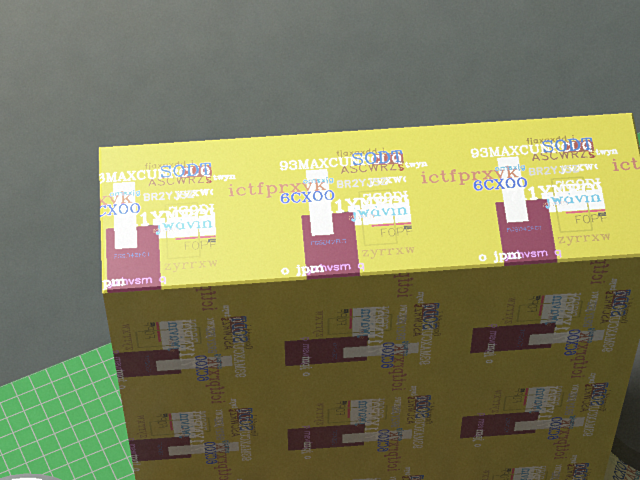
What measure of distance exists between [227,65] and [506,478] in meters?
0.461

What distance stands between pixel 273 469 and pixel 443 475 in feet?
0.217

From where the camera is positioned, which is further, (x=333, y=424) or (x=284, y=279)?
(x=333, y=424)

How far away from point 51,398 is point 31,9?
0.755 ft

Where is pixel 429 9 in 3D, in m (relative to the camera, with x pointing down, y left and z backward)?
(-0.138, -0.066, -1.229)

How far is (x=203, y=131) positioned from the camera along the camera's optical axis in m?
1.226

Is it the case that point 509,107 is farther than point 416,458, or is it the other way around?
point 509,107

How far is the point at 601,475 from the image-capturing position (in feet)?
2.585

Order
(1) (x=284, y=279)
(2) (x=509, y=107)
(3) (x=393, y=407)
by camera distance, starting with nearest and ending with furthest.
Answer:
(1) (x=284, y=279), (3) (x=393, y=407), (2) (x=509, y=107)

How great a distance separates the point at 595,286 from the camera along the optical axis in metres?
0.668

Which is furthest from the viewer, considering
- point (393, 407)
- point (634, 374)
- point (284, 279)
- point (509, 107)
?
point (509, 107)

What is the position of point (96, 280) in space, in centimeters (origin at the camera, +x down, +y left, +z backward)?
(2.6, 14.2, -130.4)

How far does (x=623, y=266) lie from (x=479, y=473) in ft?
0.486

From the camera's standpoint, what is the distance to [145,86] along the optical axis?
116.6cm

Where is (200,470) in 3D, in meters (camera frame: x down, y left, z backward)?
(0.085, 0.044, -0.758)

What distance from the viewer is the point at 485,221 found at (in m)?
0.661

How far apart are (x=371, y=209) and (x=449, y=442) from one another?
127 mm

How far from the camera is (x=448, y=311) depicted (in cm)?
67.4

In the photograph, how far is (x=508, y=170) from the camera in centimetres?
67.2

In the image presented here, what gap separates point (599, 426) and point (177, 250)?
18.9cm

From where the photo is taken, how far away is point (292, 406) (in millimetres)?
721

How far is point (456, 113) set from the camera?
1336 mm
